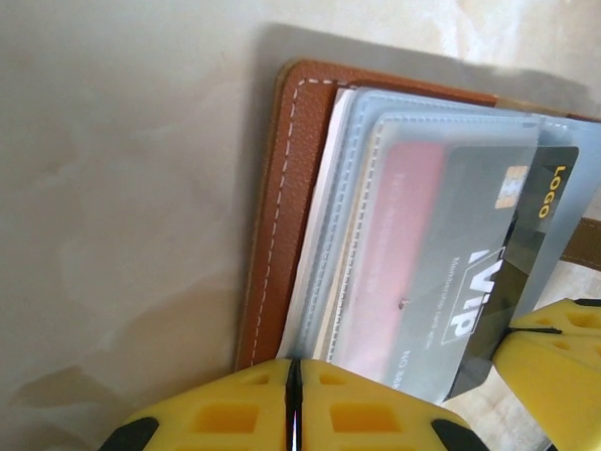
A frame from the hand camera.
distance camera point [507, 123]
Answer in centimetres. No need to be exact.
9
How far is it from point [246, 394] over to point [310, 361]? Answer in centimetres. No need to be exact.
2
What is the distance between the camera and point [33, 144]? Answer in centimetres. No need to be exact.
5
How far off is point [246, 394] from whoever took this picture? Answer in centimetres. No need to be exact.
7
